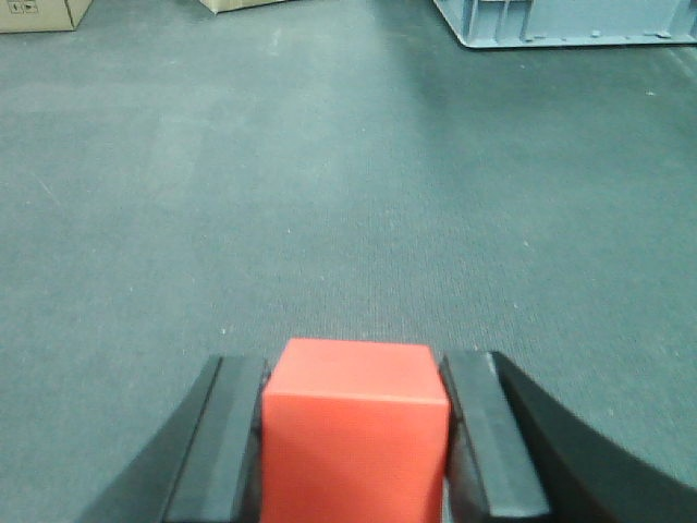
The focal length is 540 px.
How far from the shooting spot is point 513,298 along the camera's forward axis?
42.4 cm

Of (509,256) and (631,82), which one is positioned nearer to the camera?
(509,256)

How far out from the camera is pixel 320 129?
60.8 cm

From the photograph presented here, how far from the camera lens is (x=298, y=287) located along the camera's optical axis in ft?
1.402

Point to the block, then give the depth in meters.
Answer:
(357, 436), 0.097 meters

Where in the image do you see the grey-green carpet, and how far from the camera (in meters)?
(327, 165), 0.556 meters

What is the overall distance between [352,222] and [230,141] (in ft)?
0.620

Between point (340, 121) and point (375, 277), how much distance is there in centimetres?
25.1

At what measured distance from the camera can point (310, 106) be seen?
0.645 meters

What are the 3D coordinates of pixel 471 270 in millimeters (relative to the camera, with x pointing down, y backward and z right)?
(22, -446, 102)

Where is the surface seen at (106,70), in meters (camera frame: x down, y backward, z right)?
(-0.225, -0.703, -0.313)

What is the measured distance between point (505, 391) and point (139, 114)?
2.028ft

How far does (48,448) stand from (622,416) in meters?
0.357

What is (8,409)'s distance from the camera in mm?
344

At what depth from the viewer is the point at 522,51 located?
76.5 cm

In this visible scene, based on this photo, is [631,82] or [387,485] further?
[631,82]

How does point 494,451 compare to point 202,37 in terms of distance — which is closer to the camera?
point 494,451

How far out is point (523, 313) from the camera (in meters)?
0.412

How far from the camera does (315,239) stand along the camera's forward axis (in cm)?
47.0
